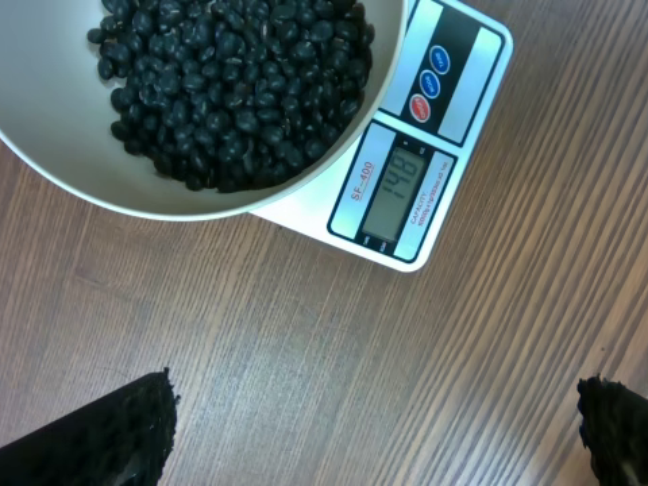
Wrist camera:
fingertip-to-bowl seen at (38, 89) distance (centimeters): 20
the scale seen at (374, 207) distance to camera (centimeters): 25
